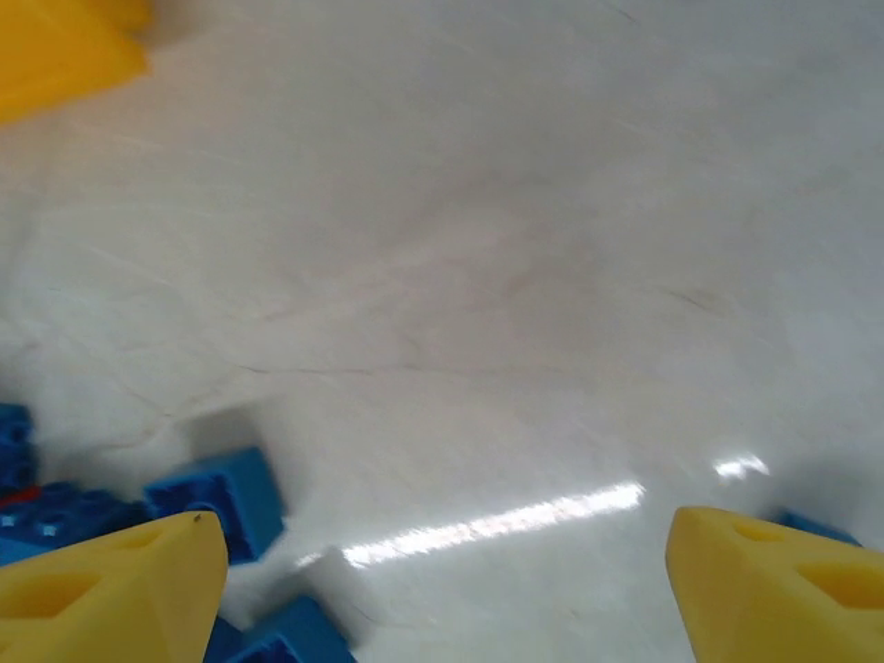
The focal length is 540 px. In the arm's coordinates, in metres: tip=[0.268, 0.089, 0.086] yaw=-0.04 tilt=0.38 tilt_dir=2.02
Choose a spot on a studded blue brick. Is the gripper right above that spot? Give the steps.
Studded blue brick: at (65, 517)
Going straight down, the gripper lands at: (487, 416)
Offset right in the picture ≈ -0.139 m
Offset up in the picture ≈ -0.035 m
Picture right, in the arm's axes = (cos(yaw), sin(yaw)) = (cos(-0.04), sin(-0.04)) = (0.999, -0.040)
Picture up, in the arm's axes = (-sin(yaw), cos(yaw)) = (0.040, 0.999)
Move = offset right × picture right + offset up × picture up = -0.139 × (0.999, -0.040) + (-0.035) × (0.040, 0.999) = (-0.140, -0.029) m
Goal = tip + move = (0.268, 0.089) + (-0.140, -0.029) = (0.128, 0.060) m
Length of the move = √((-0.140)² + (-0.029)²) = 0.143 m
Lined up (within 0.02 m)? 0.143 ≥ 0.02, so no
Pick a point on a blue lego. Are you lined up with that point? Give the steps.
Blue lego: at (231, 484)
Going straight down, the gripper lands at: (487, 416)
Offset right in the picture ≈ -0.075 m
Offset up in the picture ≈ -0.018 m
Picture right, in the arm's axes = (cos(yaw), sin(yaw)) = (cos(-0.04), sin(-0.04)) = (0.999, -0.040)
Picture up, in the arm's axes = (-sin(yaw), cos(yaw)) = (0.040, 0.999)
Move = offset right × picture right + offset up × picture up = -0.075 × (0.999, -0.040) + (-0.018) × (0.040, 0.999) = (-0.076, -0.015) m
Goal = tip + move = (0.268, 0.089) + (-0.076, -0.015) = (0.192, 0.074) m
Length of the move = √((-0.076)² + (-0.015)²) = 0.077 m
Lined up (within 0.02 m)? 0.077 ≥ 0.02, so no
